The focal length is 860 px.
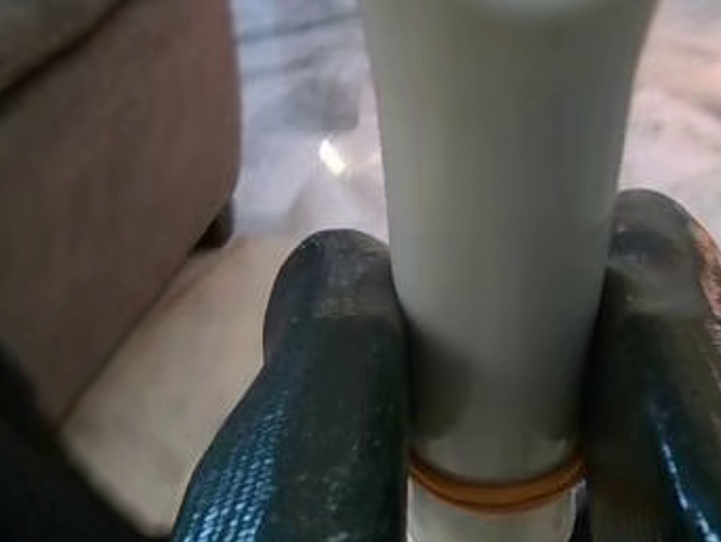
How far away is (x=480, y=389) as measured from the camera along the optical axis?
84mm

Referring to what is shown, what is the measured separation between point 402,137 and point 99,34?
0.974 m

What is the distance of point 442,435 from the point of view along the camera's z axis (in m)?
0.090

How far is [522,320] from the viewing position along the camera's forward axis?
77 mm

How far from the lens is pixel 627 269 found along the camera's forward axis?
9.2 centimetres

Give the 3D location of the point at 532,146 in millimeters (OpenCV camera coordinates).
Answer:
(14, -10, 67)

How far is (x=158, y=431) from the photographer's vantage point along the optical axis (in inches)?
43.30

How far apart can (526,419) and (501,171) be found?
0.029 meters

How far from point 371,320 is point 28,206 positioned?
0.904m

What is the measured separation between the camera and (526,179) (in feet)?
0.226

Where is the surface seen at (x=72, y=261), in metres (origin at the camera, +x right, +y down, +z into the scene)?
(-0.316, -0.012, 0.976)

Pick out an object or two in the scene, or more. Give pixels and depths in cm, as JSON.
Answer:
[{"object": "cream broom handle", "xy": [497, 213], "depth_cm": 7.1}]

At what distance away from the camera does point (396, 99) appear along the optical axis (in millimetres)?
69

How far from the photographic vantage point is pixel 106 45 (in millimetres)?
972
